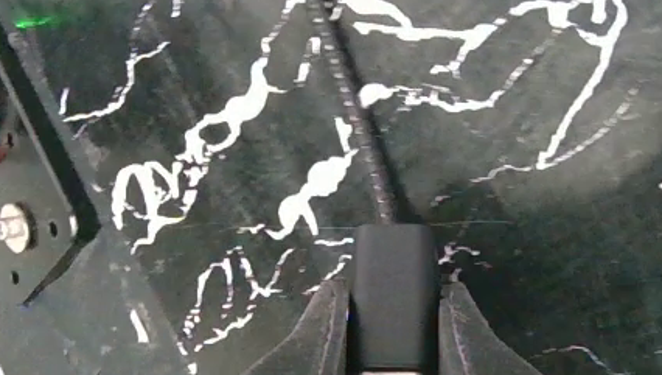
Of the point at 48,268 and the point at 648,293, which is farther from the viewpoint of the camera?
the point at 48,268

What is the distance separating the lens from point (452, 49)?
0.153 meters

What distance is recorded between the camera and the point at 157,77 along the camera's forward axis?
0.220m

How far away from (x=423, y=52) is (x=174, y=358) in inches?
5.65

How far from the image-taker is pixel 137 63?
8.89 inches

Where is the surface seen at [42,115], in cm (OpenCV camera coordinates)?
(-10.6, -2.6, 26.4)

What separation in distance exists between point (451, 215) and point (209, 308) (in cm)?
9.7

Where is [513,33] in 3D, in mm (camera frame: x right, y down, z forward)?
(40, -33, 144)

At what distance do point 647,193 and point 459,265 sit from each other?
0.157 feet

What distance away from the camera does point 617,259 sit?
0.135m

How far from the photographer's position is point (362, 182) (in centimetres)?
17.5

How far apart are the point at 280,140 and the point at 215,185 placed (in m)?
0.032

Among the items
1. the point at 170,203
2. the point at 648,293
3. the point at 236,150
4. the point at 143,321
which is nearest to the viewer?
the point at 648,293

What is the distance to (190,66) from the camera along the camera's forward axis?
21.0cm

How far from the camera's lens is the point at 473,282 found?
0.158m

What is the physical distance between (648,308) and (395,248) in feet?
0.178

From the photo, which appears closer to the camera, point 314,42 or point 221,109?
point 314,42

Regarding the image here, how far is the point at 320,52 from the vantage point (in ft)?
0.584

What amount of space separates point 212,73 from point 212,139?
1.9 cm

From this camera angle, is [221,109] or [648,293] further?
[221,109]

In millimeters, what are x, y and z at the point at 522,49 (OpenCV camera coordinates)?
(42, -30, 143)

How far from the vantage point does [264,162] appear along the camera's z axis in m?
0.196

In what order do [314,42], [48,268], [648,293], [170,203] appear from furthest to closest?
1. [48,268]
2. [170,203]
3. [314,42]
4. [648,293]
